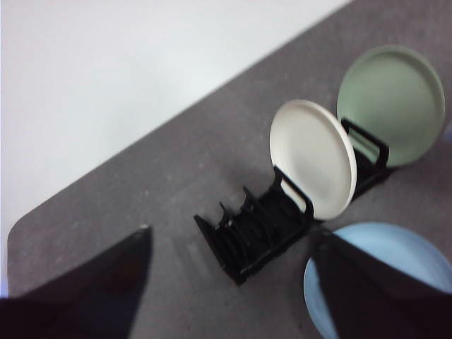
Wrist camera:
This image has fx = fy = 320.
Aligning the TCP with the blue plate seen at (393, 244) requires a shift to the right.
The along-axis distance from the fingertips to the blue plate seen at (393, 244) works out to 12.2 inches.
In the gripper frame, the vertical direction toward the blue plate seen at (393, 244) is down.
